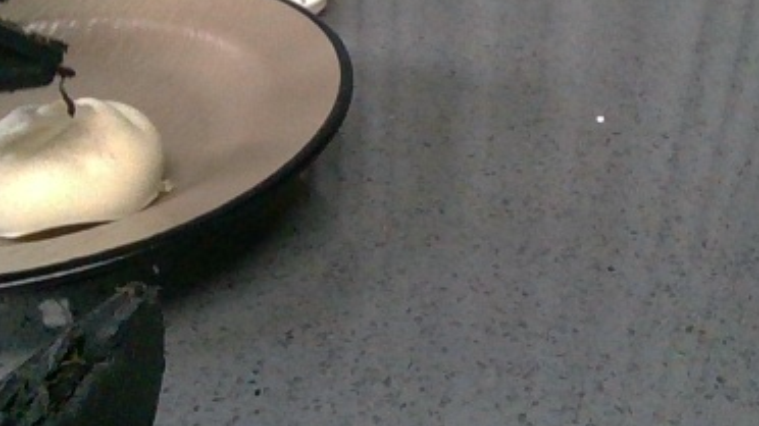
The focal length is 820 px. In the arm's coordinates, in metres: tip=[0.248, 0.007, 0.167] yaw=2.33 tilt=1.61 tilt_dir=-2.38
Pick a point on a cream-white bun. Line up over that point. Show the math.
Cream-white bun: pixel (47, 170)
Going straight down, the gripper lands: below the picture
Gap right in the picture: about -0.114 m
Gap up in the picture: about 0.122 m
Picture right, in the arm's axes = (cos(yaw), sin(yaw)) = (cos(2.33), sin(2.33)) = (-0.688, 0.725)
Picture up, in the arm's axes = (-sin(yaw), cos(yaw)) = (-0.725, -0.688)
Move = gap right * picture right + gap up * picture up = -0.114 * (-0.688, 0.725) + 0.122 * (-0.725, -0.688) = (-0.010, -0.167) m
Goal = tip + move = (0.248, 0.007) + (-0.010, -0.167) = (0.238, -0.160) m
Distance to move = sqrt((-0.010)^2 + (-0.167)^2) = 0.167 m
Lined up to begin with (within 0.02 m)? 0.167 >= 0.02, so no
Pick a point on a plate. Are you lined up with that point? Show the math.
Plate: pixel (241, 78)
Going straight down, the gripper lands: below the picture
Gap right in the picture: about -0.078 m
Gap up in the picture: about 0.220 m
Picture right, in the arm's axes = (cos(yaw), sin(yaw)) = (cos(2.33), sin(2.33)) = (-0.688, 0.725)
Picture up, in the arm's axes = (-sin(yaw), cos(yaw)) = (-0.725, -0.688)
Move = gap right * picture right + gap up * picture up = -0.078 * (-0.688, 0.725) + 0.220 * (-0.725, -0.688) = (-0.106, -0.208) m
Goal = tip + move = (0.248, 0.007) + (-0.106, -0.208) = (0.142, -0.201) m
Distance to move = sqrt((-0.106)^2 + (-0.208)^2) = 0.233 m
Lined up (within 0.02 m)? 0.233 >= 0.02, so no
